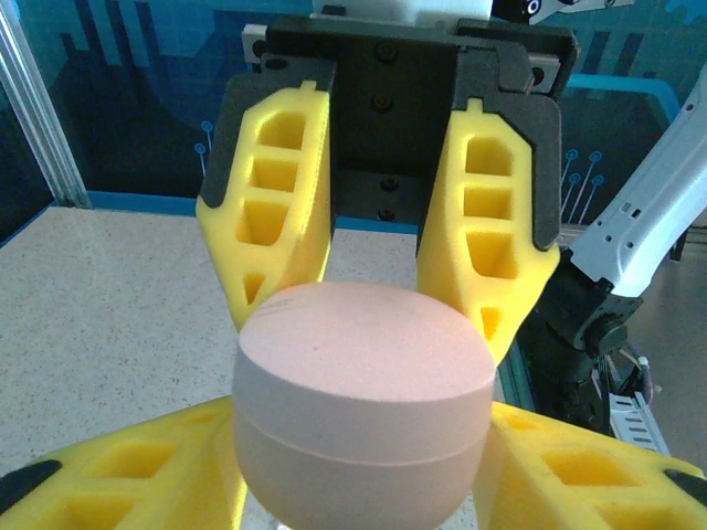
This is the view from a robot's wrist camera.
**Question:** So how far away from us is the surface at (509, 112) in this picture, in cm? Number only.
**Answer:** 10.1

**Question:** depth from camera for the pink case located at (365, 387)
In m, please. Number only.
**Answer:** 0.054

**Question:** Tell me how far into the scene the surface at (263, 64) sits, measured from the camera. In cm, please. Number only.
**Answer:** 10.7

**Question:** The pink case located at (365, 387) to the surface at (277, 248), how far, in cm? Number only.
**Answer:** 4.4

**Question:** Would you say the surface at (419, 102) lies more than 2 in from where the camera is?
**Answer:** yes

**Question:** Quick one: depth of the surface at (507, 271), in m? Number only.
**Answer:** 0.092

